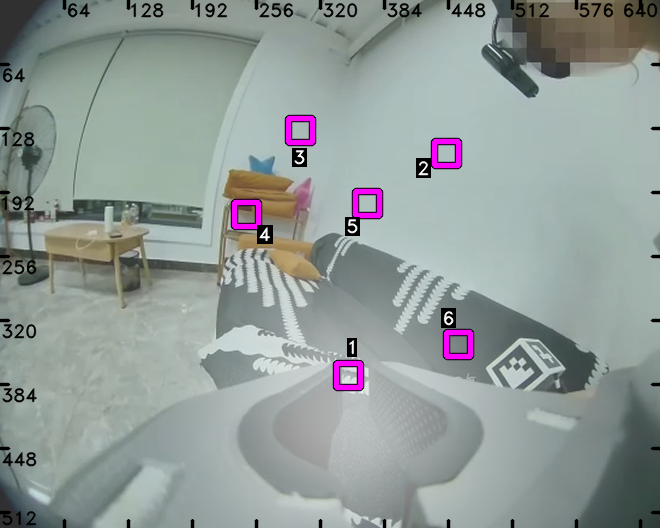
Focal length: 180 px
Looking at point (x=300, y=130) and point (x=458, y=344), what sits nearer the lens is point (x=458, y=344).
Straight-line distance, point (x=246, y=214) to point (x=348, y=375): 151.5 cm.
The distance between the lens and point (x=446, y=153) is 60.6 cm.
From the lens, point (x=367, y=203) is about 105.6 cm away.
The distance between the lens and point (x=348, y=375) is 36.7 cm.
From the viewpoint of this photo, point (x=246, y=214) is 149.1 cm away.
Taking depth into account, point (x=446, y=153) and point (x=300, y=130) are 142.2 cm apart.
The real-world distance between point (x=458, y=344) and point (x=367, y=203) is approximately 88.9 cm.
